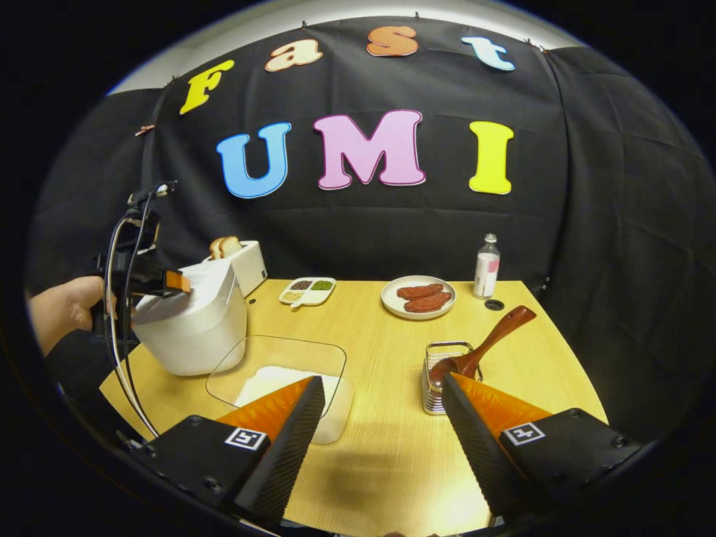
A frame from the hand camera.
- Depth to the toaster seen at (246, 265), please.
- 70.8 cm
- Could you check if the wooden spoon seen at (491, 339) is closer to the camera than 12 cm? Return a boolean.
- false
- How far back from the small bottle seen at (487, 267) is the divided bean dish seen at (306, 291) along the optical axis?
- 16.1 cm
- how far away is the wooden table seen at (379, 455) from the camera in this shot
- 22.5 cm
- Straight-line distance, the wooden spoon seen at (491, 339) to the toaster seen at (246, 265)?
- 70.2 cm
